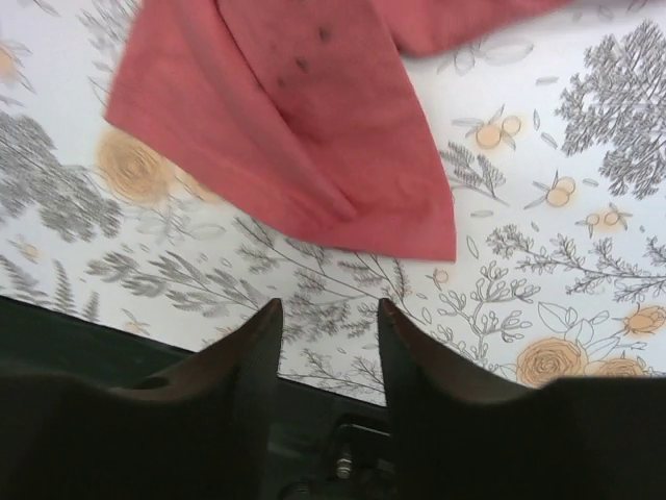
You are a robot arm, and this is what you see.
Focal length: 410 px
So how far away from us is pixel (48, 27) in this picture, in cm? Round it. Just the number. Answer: 19
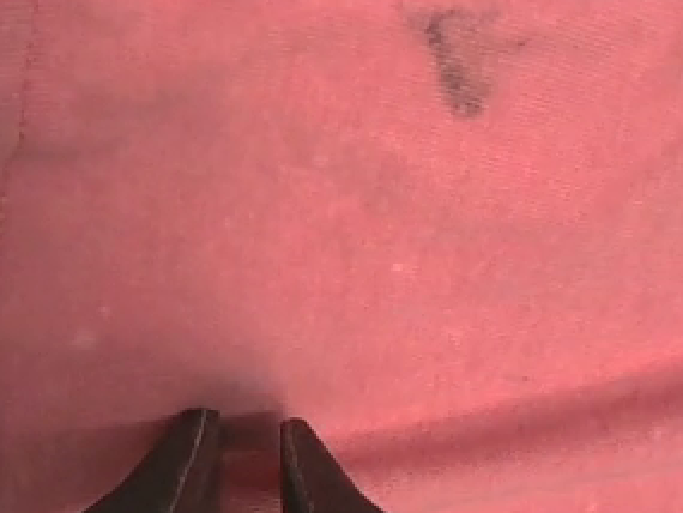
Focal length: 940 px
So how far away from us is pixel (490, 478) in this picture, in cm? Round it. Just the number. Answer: 17
